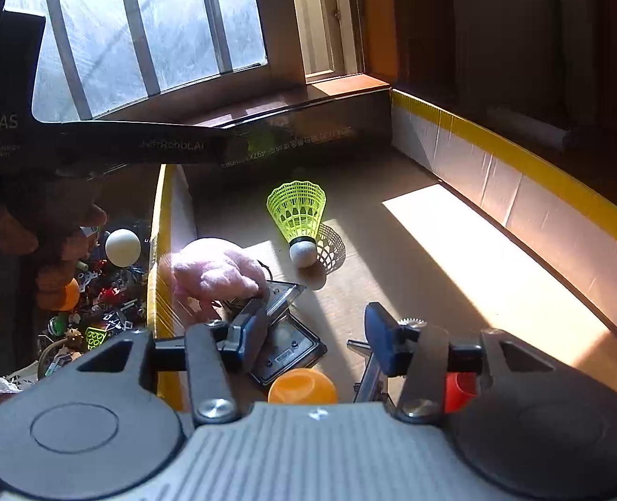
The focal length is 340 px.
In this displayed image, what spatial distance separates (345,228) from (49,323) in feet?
1.12

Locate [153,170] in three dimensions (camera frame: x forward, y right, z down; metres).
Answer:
(0.416, -0.203, -0.101)

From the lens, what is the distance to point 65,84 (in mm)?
393

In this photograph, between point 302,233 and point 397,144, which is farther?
point 397,144

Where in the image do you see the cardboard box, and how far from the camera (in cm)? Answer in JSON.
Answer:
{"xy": [556, 187], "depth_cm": 24.7}

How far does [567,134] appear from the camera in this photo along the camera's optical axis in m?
0.43

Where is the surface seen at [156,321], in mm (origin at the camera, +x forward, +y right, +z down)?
(185, -87, 42)

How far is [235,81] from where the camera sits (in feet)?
1.59

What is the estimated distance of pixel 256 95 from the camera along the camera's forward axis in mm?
506

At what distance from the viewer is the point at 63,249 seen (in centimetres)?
14.3

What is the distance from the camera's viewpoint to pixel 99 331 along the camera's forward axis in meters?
0.30

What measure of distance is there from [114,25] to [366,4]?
39.2 cm

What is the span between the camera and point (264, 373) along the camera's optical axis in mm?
247

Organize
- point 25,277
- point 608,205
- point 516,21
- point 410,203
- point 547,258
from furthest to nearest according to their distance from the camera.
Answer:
point 516,21 > point 410,203 > point 547,258 > point 608,205 > point 25,277

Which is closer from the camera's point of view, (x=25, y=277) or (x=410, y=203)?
(x=25, y=277)

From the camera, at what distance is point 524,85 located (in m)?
0.53

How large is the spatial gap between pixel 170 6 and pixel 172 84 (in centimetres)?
12.3

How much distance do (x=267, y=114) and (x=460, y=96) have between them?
0.33m
